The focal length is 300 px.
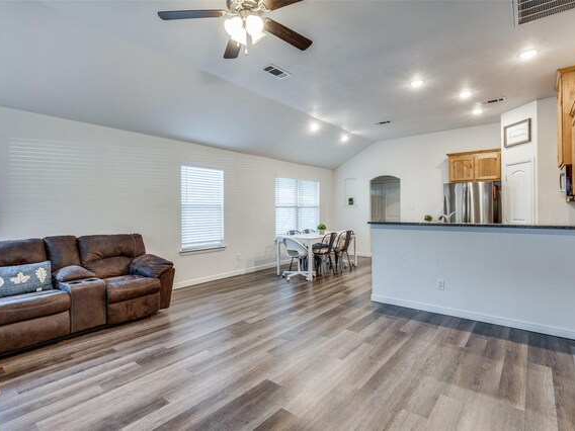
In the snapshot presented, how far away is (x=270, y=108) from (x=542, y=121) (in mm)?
4336

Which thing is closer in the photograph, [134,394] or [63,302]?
[134,394]

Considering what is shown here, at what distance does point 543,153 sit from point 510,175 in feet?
2.29

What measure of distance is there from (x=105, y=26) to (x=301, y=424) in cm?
379

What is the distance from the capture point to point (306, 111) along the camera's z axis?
18.2 ft

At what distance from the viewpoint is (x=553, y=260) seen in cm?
321

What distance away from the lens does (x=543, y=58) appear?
3612mm

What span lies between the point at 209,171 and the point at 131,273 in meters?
2.45

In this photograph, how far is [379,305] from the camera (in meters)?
4.21

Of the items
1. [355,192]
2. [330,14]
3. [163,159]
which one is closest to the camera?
[330,14]

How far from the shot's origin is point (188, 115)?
15.3ft

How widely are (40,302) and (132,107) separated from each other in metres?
2.64

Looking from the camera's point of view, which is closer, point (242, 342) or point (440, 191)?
point (242, 342)

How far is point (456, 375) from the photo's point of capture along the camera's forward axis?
7.94 feet

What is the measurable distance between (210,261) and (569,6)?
5.64 meters

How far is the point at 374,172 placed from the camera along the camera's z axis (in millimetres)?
8324

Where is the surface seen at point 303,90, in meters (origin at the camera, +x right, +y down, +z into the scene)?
(0.23, -1.86, 4.53)

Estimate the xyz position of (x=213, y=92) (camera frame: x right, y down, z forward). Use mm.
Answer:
(-1070, -1764, 4342)

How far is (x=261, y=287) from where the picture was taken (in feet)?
17.0

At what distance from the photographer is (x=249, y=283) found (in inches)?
216

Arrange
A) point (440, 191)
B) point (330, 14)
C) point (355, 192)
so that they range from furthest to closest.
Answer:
point (355, 192) → point (440, 191) → point (330, 14)

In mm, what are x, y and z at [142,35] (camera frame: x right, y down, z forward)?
(-1487, -1836, 3079)

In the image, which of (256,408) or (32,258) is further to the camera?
(32,258)
